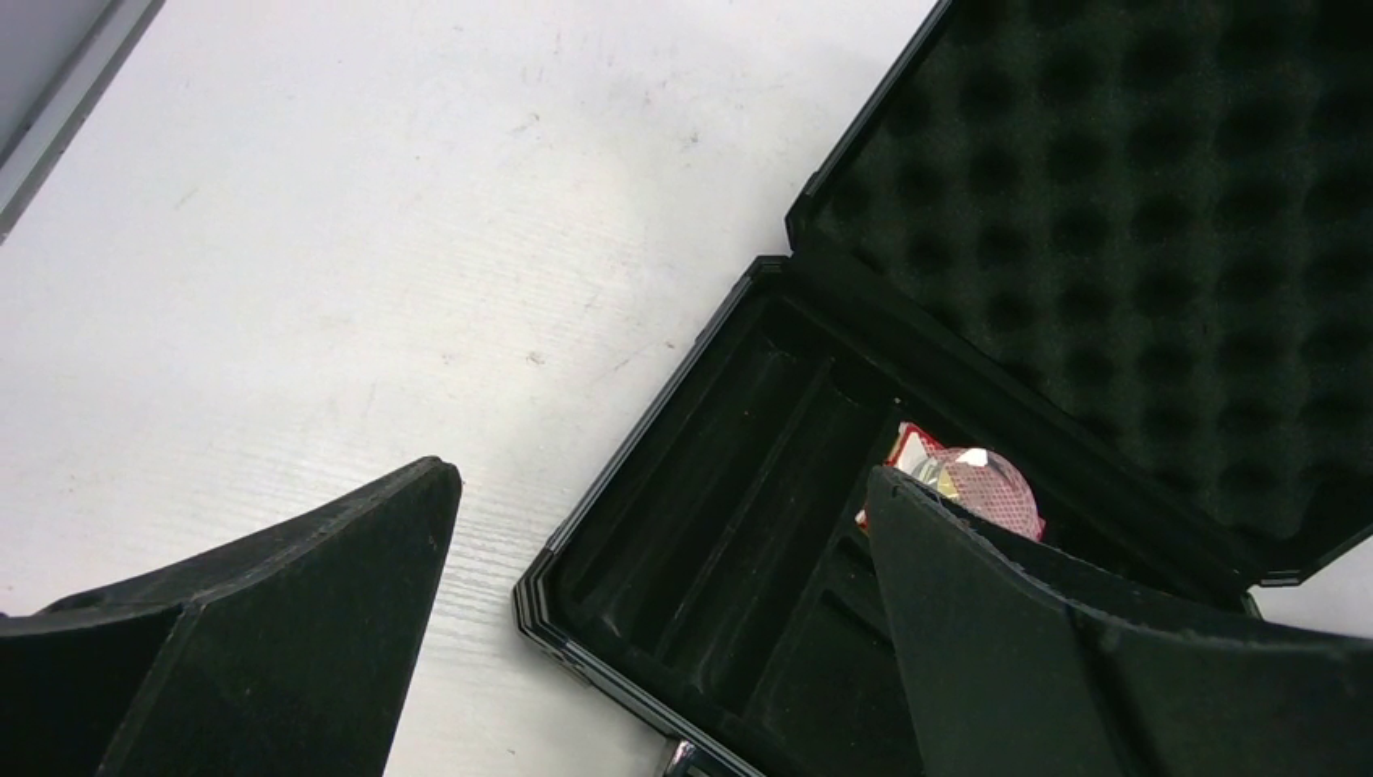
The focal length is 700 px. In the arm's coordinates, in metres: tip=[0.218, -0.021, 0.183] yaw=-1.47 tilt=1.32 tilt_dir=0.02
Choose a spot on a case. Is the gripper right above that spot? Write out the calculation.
Case: at (1071, 284)
Where the gripper would land: (563, 579)
Gap right in the image: about 0.229 m
Gap up in the image: about 0.148 m
Image right, in the arm's axes = (cos(yaw), sin(yaw)) = (cos(-1.47), sin(-1.47)) = (0.101, -0.995)
Image up, in the arm's axes = (-sin(yaw), cos(yaw)) = (0.995, 0.101)
Move = gap right * image right + gap up * image up = 0.229 * (0.101, -0.995) + 0.148 * (0.995, 0.101) = (0.170, -0.213) m
New position = tip + move = (0.218, -0.021) + (0.170, -0.213) = (0.388, -0.234) m
Length of the move = sqrt(0.170^2 + (-0.213)^2) = 0.273 m
Lined up (within 0.02 m)? 0.273 >= 0.02, so no
